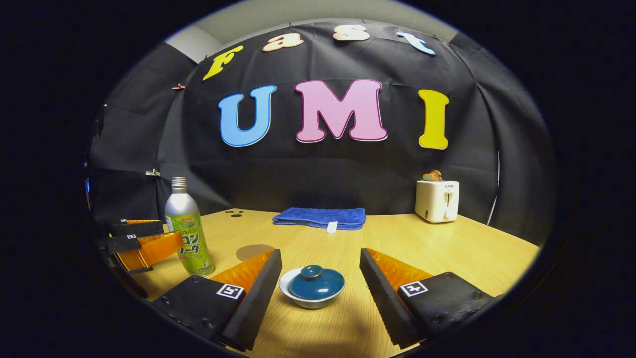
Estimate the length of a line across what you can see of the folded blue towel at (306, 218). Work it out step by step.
True size ≈ 37.1 cm
Endpoints: (273, 218), (365, 218)
Apparent size = 365 - 273 = 92 px
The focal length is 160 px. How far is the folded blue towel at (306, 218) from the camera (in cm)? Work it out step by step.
Depth = focal length · true size / apparent size = 160 · 37.1 / 92 = 64.5 cm
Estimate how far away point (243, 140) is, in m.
0.675
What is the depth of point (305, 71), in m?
0.573
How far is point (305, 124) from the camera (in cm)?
64.3
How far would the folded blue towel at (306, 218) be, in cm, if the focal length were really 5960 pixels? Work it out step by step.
Depth = focal length · true size / apparent size = 5960 · 37.1 / 92 = 2403.4 cm
